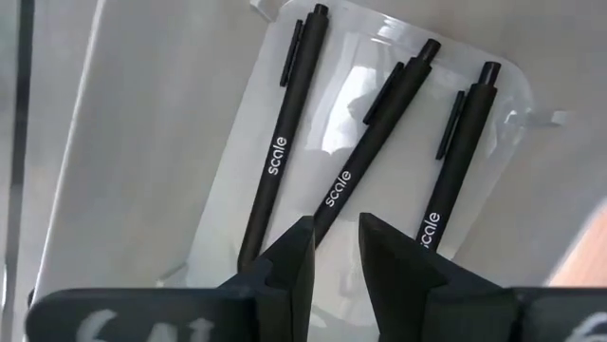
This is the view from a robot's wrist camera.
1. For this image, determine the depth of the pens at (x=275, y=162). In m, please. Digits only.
0.151
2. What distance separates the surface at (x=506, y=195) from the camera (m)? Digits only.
0.136
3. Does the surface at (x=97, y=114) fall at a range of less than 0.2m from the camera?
Yep.
